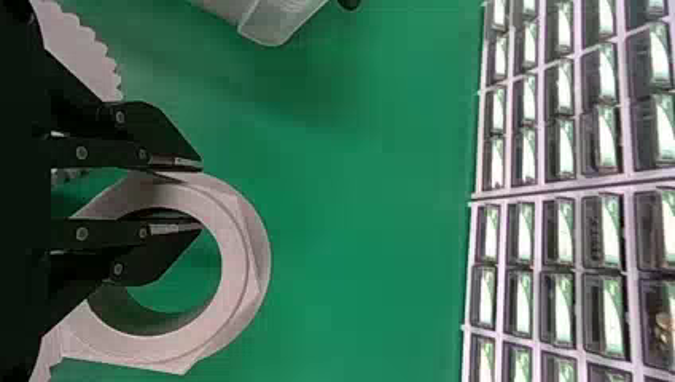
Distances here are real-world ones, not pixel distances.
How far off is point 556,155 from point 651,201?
0.345 ft

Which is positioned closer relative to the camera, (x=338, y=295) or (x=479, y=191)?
(x=338, y=295)

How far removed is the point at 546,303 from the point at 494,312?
6.3cm

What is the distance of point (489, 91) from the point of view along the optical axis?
19.61 inches

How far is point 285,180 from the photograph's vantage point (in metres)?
0.32

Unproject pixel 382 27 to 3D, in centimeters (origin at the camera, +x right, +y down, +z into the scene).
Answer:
(5.3, -20.3, 41.8)

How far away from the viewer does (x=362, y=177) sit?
0.37 m

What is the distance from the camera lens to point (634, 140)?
338 millimetres

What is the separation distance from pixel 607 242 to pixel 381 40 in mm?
322

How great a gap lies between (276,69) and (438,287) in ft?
1.02

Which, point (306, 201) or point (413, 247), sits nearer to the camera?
point (306, 201)

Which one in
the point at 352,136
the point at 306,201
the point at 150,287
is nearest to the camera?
the point at 150,287

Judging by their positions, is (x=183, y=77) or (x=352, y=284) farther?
(x=352, y=284)

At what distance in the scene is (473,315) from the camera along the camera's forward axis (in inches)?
16.74

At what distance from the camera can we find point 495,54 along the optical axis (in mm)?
501

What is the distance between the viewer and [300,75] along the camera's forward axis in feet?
1.12

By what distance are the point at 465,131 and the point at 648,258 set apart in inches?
10.08

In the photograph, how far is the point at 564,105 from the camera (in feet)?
1.31

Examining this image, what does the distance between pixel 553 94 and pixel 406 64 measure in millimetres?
183

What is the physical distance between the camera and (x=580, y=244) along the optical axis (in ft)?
1.14

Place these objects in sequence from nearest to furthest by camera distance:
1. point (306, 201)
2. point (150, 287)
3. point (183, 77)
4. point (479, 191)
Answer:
point (150, 287)
point (183, 77)
point (306, 201)
point (479, 191)

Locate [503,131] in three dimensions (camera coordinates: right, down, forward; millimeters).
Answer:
(221, -84, 460)

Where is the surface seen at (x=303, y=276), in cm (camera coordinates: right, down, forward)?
(-3.3, 7.6, 32.0)
